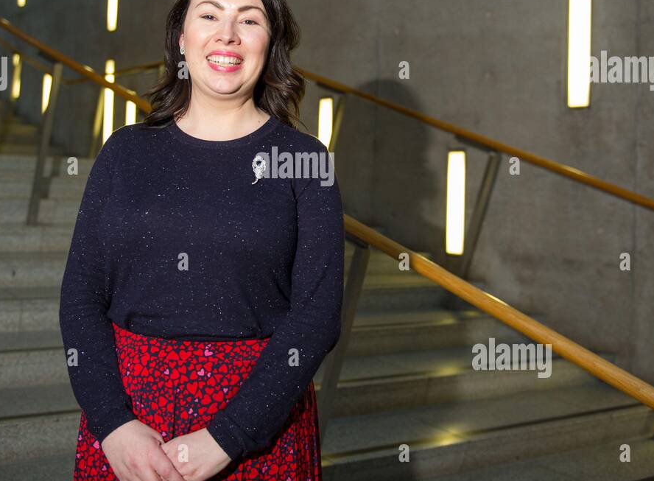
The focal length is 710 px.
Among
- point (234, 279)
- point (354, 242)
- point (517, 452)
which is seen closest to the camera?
point (234, 279)

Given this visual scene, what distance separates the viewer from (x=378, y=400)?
3067mm

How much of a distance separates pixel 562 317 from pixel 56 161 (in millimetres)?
3508

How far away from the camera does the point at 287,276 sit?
128 cm

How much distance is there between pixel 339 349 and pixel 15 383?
1.32 m

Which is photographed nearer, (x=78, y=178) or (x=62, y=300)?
(x=62, y=300)

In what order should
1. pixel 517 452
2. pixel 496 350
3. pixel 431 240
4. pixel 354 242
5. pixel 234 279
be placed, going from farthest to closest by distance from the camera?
pixel 431 240
pixel 496 350
pixel 517 452
pixel 354 242
pixel 234 279

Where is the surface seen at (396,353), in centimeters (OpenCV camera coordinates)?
(34, 56, 357)

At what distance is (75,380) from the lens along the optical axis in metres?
1.24

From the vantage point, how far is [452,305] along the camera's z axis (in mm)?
4106

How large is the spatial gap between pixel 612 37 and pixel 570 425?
1985 millimetres

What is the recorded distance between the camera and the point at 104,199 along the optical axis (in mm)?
1283

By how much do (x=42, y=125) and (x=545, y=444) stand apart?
311 centimetres

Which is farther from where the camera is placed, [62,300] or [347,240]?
[347,240]

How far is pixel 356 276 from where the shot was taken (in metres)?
1.99

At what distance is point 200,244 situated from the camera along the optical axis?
3.97ft

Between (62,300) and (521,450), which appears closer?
(62,300)

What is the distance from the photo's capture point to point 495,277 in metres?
4.35

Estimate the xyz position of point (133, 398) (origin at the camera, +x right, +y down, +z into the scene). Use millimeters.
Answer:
(-339, 275, 1249)

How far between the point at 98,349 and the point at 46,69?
11.1 feet

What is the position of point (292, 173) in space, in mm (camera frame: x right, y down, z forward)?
(-61, -120, 1263)

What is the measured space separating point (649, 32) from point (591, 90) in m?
0.39

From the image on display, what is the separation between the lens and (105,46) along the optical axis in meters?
7.90
